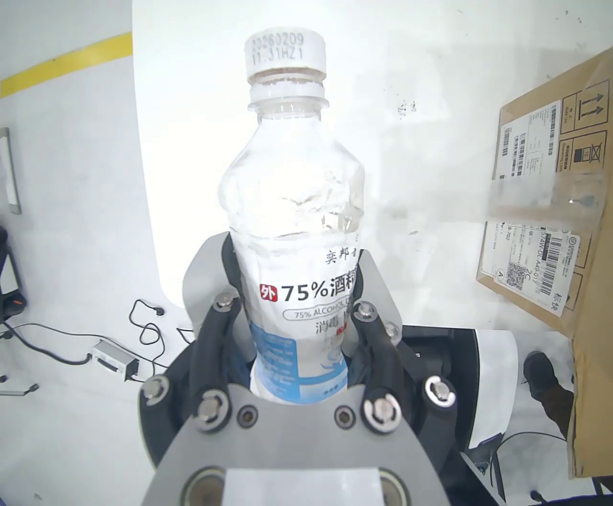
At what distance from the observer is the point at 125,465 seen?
4.423 ft

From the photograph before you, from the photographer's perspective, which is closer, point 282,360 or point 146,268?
point 282,360

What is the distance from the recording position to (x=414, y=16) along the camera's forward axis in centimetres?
19.3

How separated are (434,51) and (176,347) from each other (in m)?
1.42

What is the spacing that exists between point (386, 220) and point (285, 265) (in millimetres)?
190

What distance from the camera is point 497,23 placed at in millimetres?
183

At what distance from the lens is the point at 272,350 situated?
0.11 m

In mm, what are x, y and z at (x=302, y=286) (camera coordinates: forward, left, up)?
(91, -2, -12)

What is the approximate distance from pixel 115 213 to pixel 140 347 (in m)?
0.72

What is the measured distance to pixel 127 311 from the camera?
1173mm

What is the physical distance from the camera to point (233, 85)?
22.9 cm

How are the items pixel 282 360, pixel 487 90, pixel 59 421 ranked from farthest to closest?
pixel 59 421
pixel 487 90
pixel 282 360

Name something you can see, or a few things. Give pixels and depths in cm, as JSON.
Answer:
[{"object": "bottle", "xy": [292, 191], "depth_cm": 7.9}]

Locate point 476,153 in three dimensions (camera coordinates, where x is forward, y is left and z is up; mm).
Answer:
(221, -180, 103)

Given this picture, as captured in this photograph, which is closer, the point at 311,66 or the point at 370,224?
the point at 311,66

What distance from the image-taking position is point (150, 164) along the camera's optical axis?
26.8 cm

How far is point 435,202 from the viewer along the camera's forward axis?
233 millimetres

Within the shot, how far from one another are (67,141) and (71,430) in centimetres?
181.5
